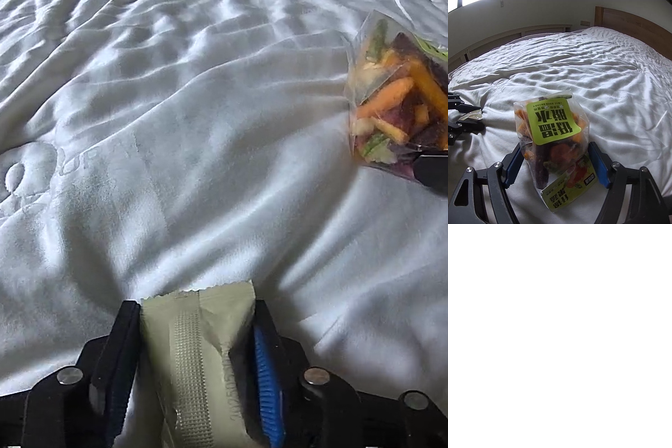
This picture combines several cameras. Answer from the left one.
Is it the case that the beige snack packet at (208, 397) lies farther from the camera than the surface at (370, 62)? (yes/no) no
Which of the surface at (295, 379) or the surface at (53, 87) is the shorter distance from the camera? That would be the surface at (295, 379).
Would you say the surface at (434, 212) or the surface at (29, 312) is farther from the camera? The surface at (434, 212) sits farther back.
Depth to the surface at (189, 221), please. Somewhere near 4.7 inches.
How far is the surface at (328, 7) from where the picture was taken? Maybe 9.8 inches.
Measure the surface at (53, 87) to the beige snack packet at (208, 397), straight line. Just about 6.9 inches.
